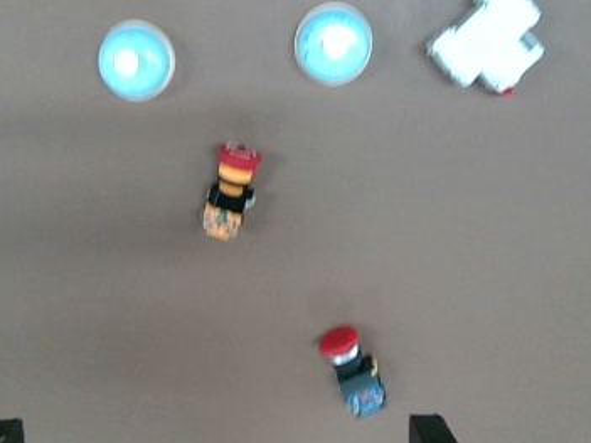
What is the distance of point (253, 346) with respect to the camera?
24.32 inches

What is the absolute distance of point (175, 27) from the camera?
0.540 m

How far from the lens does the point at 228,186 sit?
1.806 feet

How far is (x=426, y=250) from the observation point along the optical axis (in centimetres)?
59.0

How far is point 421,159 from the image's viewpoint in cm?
56.7

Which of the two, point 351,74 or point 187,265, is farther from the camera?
point 187,265

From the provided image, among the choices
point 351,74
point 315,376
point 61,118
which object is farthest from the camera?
point 315,376

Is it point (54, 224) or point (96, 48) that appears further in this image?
point (54, 224)

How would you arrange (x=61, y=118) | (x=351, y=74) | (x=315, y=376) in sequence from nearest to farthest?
(x=351, y=74)
(x=61, y=118)
(x=315, y=376)

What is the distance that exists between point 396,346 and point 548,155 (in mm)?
216

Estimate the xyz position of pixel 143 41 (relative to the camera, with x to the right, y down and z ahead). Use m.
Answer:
(-0.122, -0.144, 0.510)

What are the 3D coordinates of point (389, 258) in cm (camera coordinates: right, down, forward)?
(8.4, 3.3, 59.2)

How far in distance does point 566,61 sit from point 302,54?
219 millimetres

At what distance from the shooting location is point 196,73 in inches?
21.66

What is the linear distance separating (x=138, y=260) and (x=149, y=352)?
0.306 ft

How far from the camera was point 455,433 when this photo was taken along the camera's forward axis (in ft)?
2.097

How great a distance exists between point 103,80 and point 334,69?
0.657 feet

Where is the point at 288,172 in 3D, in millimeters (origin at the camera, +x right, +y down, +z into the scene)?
(-7, -43, 572)

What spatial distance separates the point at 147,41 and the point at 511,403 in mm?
465

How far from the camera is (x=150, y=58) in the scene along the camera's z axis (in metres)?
0.513

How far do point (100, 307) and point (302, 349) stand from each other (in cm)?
19.4

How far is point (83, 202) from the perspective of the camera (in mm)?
582

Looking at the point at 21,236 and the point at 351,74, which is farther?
the point at 21,236
